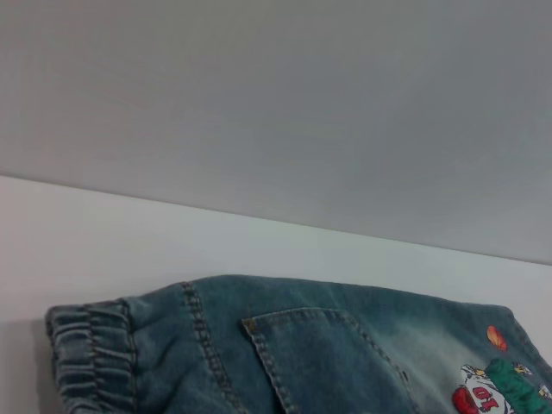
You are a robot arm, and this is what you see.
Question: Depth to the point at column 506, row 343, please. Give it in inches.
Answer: 20.9 inches

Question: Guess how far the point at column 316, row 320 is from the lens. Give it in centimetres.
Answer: 37.8 centimetres

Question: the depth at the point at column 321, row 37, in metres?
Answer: 0.335 metres

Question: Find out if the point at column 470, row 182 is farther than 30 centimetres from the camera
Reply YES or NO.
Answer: YES

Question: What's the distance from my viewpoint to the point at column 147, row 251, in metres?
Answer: 0.359 metres

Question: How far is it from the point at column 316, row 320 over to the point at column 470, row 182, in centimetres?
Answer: 24.0 centimetres

